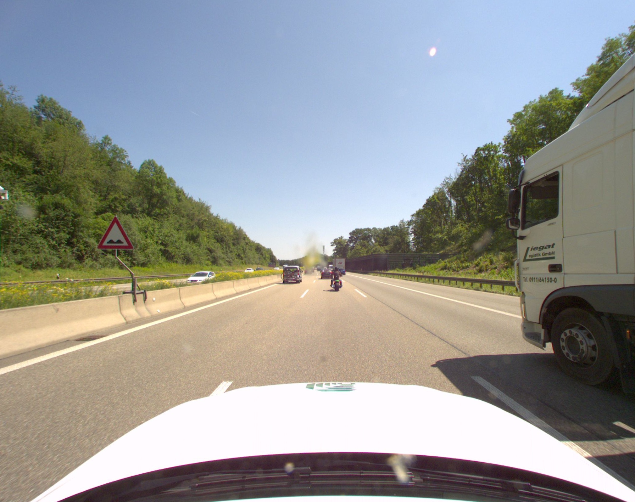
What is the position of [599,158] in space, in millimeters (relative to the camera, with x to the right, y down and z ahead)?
(3362, -1078, 3584)

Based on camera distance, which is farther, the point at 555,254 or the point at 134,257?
the point at 134,257

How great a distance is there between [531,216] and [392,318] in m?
5.46

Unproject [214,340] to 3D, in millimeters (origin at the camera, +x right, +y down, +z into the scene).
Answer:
(-2237, 1934, 6605)

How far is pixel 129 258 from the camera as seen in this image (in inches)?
2006

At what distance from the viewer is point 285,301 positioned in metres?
14.8

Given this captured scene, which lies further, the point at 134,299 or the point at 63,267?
the point at 63,267

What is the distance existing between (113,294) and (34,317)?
2799mm

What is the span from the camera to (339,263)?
77.1 meters

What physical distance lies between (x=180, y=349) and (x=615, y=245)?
269 inches

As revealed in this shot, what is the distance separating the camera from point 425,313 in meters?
9.93

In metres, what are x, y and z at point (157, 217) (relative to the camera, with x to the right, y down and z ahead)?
(-35.76, -7.12, 69.97)

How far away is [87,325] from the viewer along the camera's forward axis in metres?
7.44

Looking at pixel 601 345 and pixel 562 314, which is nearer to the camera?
pixel 601 345

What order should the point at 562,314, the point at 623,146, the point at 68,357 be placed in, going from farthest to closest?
the point at 68,357, the point at 562,314, the point at 623,146

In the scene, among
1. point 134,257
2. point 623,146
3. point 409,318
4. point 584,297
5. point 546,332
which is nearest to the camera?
point 623,146

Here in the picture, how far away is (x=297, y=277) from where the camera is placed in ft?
99.5

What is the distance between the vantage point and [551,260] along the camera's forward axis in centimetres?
435

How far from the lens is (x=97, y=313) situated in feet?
26.0

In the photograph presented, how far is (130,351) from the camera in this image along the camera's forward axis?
5.82 meters

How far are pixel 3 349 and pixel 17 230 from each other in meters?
41.5

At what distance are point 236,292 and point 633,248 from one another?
1823cm

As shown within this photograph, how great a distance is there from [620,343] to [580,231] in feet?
4.55
